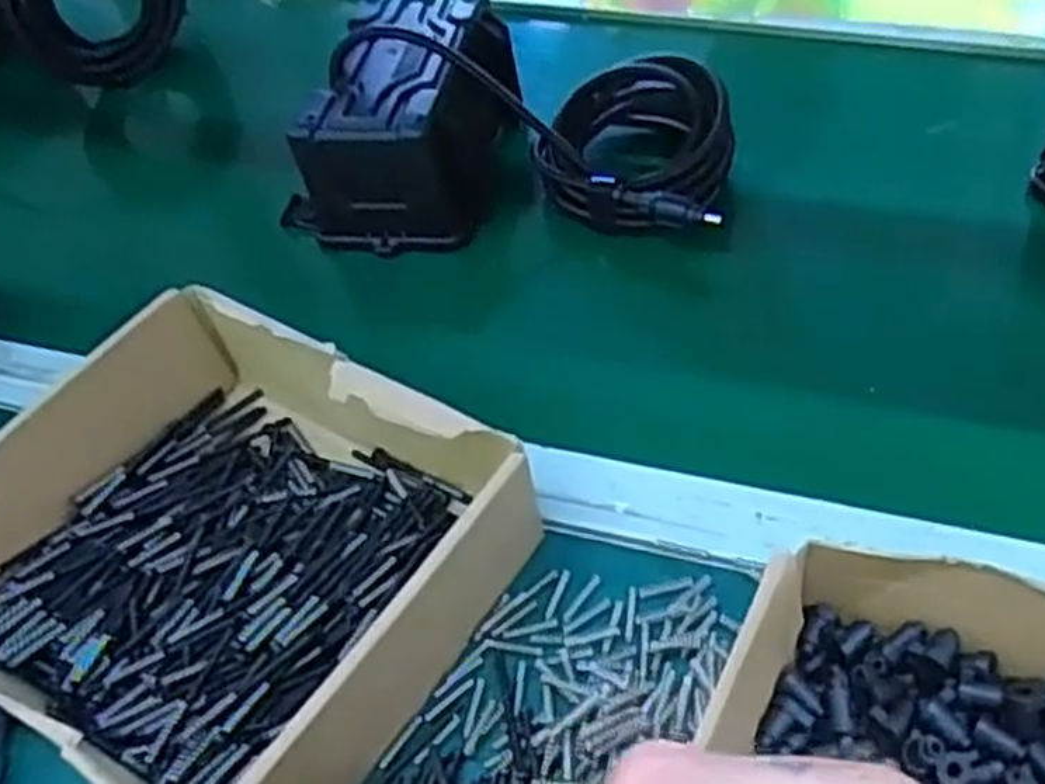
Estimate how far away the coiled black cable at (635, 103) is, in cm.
62.3
